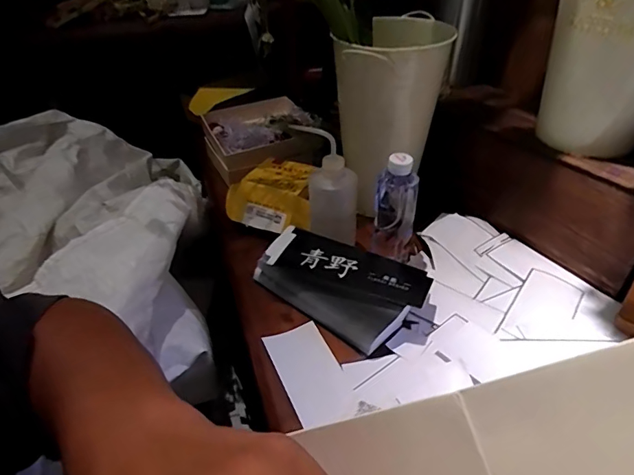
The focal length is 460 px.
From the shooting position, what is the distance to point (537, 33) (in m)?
0.774

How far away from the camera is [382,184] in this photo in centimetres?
64.1

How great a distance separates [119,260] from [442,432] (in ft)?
1.547

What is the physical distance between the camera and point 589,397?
0.570 ft

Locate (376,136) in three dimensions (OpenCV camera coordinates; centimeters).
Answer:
(9.3, -16.0, 72.5)

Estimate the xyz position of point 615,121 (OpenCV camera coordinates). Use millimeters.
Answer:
(388, -152, 609)

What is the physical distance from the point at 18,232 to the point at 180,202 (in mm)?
222

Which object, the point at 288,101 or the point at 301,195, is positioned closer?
the point at 301,195

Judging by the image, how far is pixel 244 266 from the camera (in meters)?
0.710

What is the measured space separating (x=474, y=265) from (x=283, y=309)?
11.51 inches

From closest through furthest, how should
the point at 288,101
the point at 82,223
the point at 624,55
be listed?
1. the point at 624,55
2. the point at 82,223
3. the point at 288,101

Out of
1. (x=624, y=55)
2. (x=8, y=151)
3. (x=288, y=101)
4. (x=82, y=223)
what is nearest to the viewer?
(x=624, y=55)

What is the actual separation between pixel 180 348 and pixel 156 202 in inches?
7.94

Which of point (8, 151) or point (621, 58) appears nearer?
point (621, 58)

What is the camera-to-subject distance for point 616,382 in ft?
0.557

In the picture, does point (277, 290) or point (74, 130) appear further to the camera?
point (74, 130)

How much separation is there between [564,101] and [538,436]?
21.85 inches

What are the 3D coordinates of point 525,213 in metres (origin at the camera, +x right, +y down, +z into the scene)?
(0.326, -0.038, 0.724)

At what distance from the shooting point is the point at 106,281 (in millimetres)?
542

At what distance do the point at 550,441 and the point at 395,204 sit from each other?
46.8 cm

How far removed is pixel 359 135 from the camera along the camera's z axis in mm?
736

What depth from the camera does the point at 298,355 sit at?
0.583 meters

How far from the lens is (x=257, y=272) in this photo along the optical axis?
670mm
